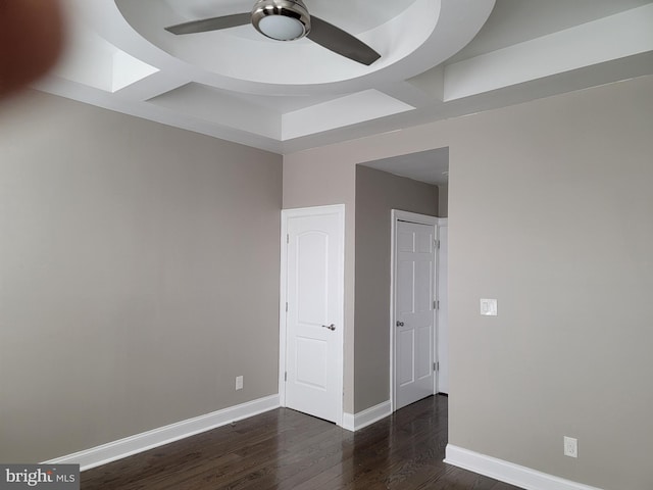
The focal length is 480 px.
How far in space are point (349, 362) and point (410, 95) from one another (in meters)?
2.24

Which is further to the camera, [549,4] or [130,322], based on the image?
[130,322]

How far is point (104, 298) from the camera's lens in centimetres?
333

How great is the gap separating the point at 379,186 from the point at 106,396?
2766 millimetres

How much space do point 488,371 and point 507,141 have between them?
61.6 inches

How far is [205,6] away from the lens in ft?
8.29

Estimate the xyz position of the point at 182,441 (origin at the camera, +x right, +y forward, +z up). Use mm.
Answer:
(-1122, 3711, -1527)

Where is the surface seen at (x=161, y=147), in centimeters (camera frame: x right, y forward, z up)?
(-128, 370, 75)

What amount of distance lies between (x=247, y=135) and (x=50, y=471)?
3181mm

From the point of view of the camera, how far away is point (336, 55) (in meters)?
2.88

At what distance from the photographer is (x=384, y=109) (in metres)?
3.52

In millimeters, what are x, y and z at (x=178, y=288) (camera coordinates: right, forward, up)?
(-1172, 3770, -342)

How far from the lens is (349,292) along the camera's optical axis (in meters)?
4.11

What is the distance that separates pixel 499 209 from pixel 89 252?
9.22ft

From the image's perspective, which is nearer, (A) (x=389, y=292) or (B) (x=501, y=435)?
(B) (x=501, y=435)

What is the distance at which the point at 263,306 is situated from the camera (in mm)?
4461

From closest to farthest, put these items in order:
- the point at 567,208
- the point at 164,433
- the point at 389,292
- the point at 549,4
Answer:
1. the point at 549,4
2. the point at 567,208
3. the point at 164,433
4. the point at 389,292

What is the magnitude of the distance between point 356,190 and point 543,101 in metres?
1.60

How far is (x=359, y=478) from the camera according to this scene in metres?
3.18

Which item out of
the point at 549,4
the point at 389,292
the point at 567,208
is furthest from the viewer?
the point at 389,292

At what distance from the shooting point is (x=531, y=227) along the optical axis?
3098 mm

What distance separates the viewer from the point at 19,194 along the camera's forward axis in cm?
294

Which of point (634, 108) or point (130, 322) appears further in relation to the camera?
point (130, 322)
